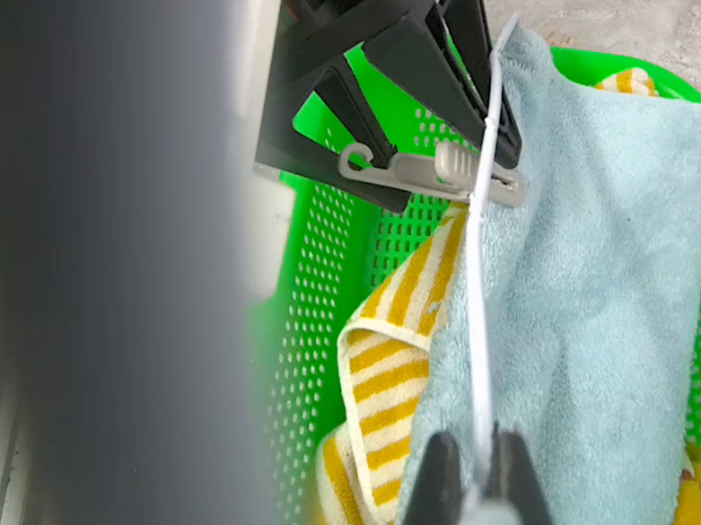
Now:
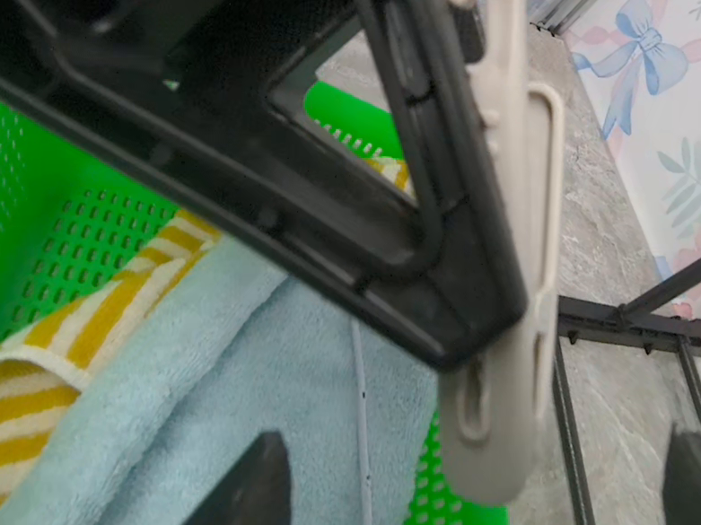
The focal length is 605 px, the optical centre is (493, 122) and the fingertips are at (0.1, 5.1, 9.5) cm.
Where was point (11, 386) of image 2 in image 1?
[365, 343]
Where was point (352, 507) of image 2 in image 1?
[638, 404]
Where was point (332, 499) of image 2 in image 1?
[618, 399]
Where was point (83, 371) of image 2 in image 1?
[402, 328]
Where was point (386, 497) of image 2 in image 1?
[666, 394]
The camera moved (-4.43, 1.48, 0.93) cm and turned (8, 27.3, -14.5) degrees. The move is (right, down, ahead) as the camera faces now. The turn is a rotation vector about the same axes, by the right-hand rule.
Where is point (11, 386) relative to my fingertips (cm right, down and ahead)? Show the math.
Match in image 1: (365, 343)
Lens distortion: small, but non-square pixels can throw off triangulation
Depth by eye ≈ 23.3 cm
Right of the camera ≈ -18.6 cm
Down from the camera ≈ 9.5 cm
From the fingertips = (right, down, depth) - fingertips = (-18.6, 9.5, 23.3) - (0.1, 5.1, 9.5) = (-18.7, 4.4, 13.8) cm
If I closed now, would that point be between the fingertips? no
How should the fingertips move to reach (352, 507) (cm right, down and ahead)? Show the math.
Match in image 1: (638, 404)
Lens distortion: small
With the camera's turn undone = (638, 404) rotated by (-8, -27.3, 14.5) degrees = (249, 518)
Disparity in x = 249 - 352 = -103 px
Pixels from centre = 249 - 493 = -244 px
Depth = (focal length × move right - pixels from centre × move ahead) / disparity = (605 × (-4.43) - (-244) × 0.93) / (-103) = (-2680.15 - (-226.92)) / (-103) = -2453.23 / (-103) = 23.8 cm
Right of the camera ≈ -5.5 cm
Down from the camera ≈ 14.1 cm
From the fingertips = (right, down, depth) - fingertips = (-5.5, 14.1, 23.8) - (0.1, 5.1, 9.5) = (-5.6, 9.0, 14.3) cm
If I closed now, would that point be between the fingertips? no
